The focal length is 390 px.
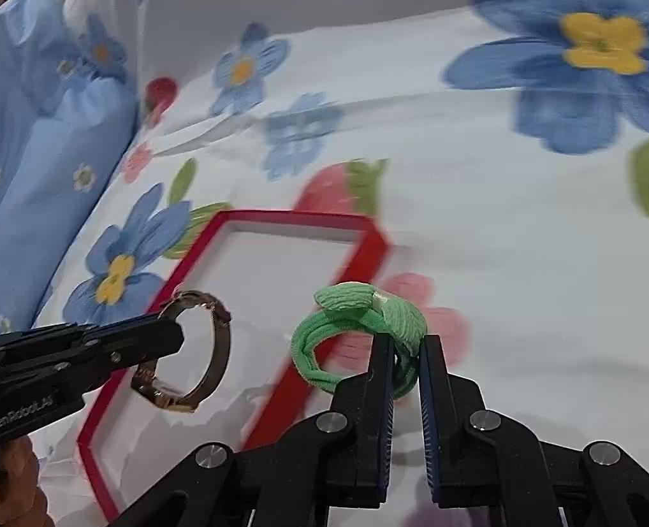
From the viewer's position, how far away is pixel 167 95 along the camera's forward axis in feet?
2.011

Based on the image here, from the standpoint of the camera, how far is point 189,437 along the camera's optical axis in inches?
10.38

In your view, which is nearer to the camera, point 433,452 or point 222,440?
point 433,452

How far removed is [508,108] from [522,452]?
10.55 inches

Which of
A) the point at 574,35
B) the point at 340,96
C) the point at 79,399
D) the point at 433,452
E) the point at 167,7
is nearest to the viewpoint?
the point at 433,452

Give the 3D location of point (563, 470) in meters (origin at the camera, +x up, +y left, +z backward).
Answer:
(-0.044, -0.046, -0.061)

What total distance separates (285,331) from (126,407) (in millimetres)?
200

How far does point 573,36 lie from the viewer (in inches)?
9.78

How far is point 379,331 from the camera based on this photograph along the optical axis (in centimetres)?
12.5

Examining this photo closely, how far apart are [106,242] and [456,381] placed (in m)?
0.590

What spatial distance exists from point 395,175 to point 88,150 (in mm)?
623

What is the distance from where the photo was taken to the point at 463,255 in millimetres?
220

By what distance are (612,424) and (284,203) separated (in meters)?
0.322

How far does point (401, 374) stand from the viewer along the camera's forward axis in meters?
0.119

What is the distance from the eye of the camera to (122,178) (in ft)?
2.030

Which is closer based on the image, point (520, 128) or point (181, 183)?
point (520, 128)

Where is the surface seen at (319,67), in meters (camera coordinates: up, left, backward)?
(0.221, 0.013, -0.408)

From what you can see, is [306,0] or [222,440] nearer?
[222,440]

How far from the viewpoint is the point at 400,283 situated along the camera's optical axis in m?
0.239

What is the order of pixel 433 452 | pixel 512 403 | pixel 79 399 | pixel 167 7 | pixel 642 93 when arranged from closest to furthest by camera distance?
pixel 433 452 → pixel 79 399 → pixel 512 403 → pixel 642 93 → pixel 167 7

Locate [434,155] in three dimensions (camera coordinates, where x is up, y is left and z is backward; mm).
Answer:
(79, -79, -273)

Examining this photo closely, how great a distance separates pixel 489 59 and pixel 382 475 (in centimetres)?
34.2

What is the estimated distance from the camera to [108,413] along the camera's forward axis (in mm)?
326
